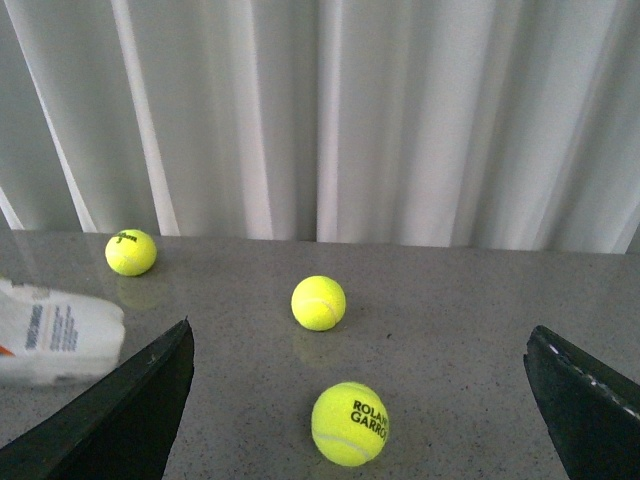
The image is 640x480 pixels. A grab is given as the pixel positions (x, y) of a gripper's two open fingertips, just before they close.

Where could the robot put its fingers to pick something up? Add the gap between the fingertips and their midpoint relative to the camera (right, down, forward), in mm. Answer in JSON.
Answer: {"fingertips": [[101, 264], [163, 246]], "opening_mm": 88, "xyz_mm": [-276, 15, 585]}

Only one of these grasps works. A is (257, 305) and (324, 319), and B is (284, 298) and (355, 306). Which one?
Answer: B

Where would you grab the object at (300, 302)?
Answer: [[288, 310], [349, 301]]

